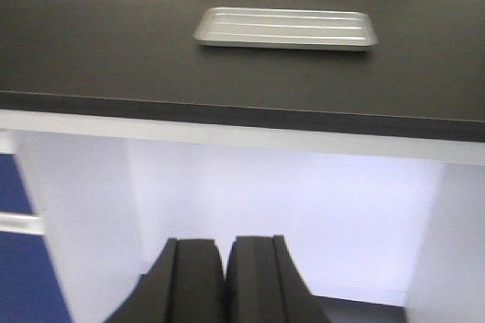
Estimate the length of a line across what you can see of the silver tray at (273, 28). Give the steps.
Physical span ≈ 25.2 cm
Edge pixels: (199, 26), (373, 31)
Span in the image = √((373 − 199)² + (31 − 26)²) = 174 px
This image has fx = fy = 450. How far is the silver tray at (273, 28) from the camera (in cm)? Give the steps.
Depth = focal length × physical span ÷ span in the image = 450 × 25.2 ÷ 174 = 65.2 cm
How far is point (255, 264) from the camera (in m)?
0.10
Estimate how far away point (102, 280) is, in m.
0.87
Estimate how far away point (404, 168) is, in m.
0.90
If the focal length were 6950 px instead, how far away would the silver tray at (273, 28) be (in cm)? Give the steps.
Depth = focal length × physical span ÷ span in the image = 6950 × 25.2 ÷ 174 = 1006.6 cm
